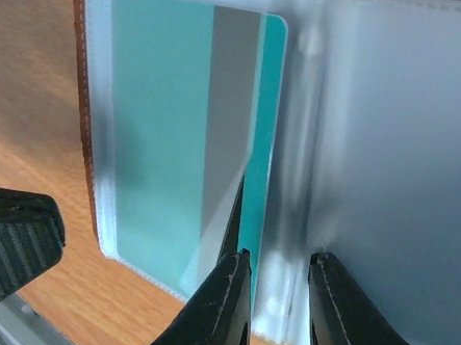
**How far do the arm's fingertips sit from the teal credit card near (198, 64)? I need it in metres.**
Roughly 0.052 metres.

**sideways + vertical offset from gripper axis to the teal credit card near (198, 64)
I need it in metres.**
0.019 metres to the left, then 0.044 metres up.

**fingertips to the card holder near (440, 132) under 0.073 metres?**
Yes.

